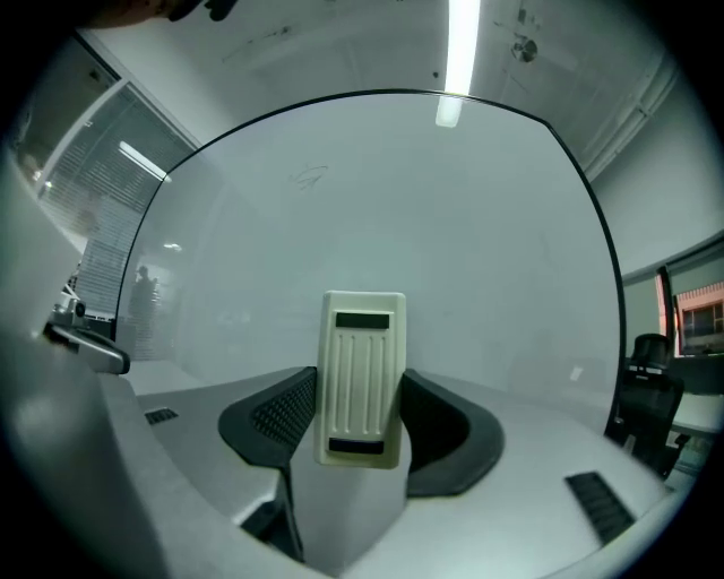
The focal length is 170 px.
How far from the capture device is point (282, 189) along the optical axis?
0.201 metres

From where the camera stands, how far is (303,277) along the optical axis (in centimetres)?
16.7

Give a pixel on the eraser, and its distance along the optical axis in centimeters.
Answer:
(363, 380), 9.1 centimeters

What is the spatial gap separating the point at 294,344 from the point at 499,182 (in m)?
0.298

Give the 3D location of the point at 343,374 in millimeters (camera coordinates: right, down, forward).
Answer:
(-11, 51, 91)

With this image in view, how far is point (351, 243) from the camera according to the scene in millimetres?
167

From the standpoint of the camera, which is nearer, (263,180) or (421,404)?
(421,404)

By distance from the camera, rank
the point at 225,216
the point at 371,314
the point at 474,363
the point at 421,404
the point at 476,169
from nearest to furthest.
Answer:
the point at 421,404, the point at 371,314, the point at 474,363, the point at 476,169, the point at 225,216

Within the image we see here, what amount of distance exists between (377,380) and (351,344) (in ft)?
0.086

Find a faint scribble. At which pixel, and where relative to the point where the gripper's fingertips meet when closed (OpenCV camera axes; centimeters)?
[308, 174], offset (-6.5, -20.2, 9.4)

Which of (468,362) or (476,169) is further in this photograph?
(476,169)

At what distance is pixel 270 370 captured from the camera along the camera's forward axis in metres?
0.151

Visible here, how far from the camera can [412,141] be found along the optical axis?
7.46 inches

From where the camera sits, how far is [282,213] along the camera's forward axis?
0.191 meters

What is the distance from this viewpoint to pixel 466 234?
0.151 meters

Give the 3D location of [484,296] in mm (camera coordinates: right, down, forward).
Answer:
(112, 10, 137)

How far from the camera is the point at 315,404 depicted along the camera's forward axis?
0.089m

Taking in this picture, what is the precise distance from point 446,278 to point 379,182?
5.14 inches

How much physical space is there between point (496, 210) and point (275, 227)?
0.255m
